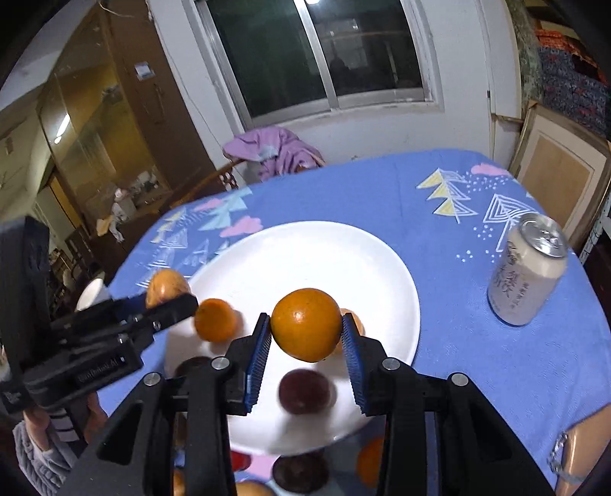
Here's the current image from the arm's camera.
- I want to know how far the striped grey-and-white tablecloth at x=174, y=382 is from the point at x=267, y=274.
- I don't see any striped grey-and-white tablecloth in this image.
- What is the distance between the point at x=452, y=201 and the dark plum at x=304, y=390, measured point to point?
- It comes to 0.312 m.
- I need to know: is the point at x=472, y=345 nearer the camera than the point at x=187, y=151 is? Yes or no?
- yes
- At which pixel can you see a smooth orange, and how far away, in m?
- x=306, y=323, 0.107 m
